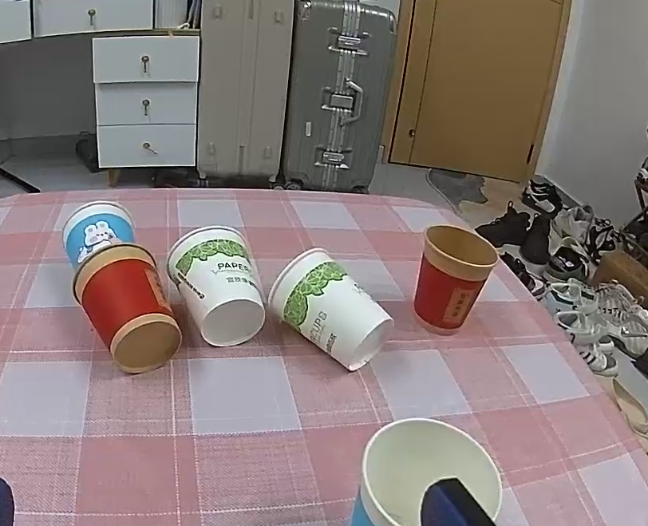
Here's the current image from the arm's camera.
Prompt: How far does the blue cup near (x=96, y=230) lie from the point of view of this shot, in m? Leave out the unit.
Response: 0.400

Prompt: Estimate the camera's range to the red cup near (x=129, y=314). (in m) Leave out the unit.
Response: 0.325

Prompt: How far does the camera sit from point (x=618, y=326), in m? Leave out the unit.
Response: 1.410

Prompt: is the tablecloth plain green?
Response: no, it's a pink and white checked one.

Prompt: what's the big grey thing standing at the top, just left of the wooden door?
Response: it's a hard-shell suitcase with metal latches.

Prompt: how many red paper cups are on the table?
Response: there are two red paper cups.

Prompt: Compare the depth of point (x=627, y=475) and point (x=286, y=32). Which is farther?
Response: point (x=286, y=32)

